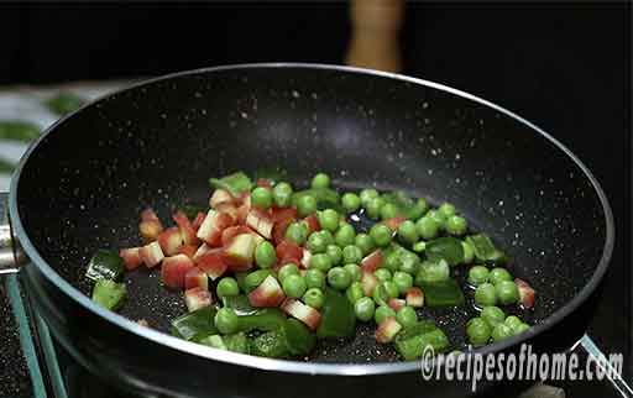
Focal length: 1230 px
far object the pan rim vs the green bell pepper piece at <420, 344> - the green bell pepper piece
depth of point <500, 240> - 65 cm
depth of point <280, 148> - 69 cm
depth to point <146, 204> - 65 cm
